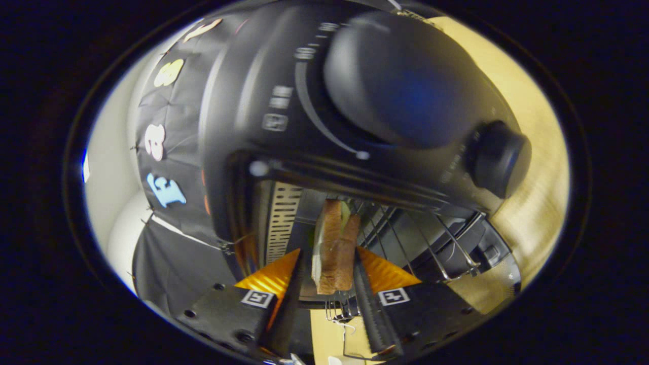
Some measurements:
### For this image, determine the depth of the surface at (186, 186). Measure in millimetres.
686

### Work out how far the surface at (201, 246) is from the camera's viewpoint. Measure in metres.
0.829

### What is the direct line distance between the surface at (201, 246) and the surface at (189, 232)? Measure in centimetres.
16.2

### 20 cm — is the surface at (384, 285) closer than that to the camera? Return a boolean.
true

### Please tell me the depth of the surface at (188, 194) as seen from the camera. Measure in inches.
27.9

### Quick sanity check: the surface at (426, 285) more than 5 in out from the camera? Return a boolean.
false

